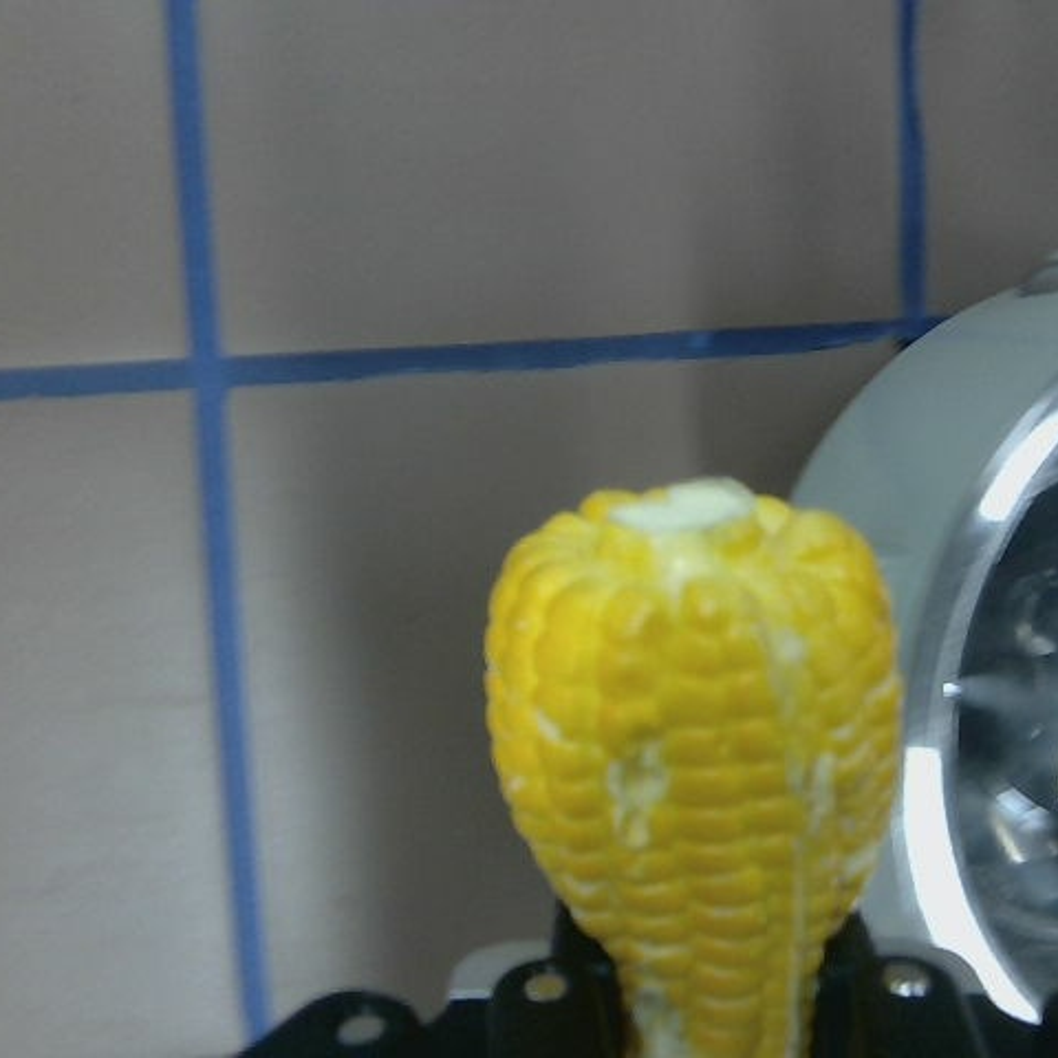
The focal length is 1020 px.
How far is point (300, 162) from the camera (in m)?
0.352
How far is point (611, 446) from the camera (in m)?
0.369
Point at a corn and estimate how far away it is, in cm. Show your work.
Location: (693, 671)
Endpoints: (497, 769), (895, 769)
Size in the image = 895 − 497 = 398 px
Actual size ≈ 4.7 cm
Depth = focal length × actual size ÷ size in the image = 1020 × 4.7 ÷ 398 = 12.0 cm
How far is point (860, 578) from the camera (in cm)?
12.1
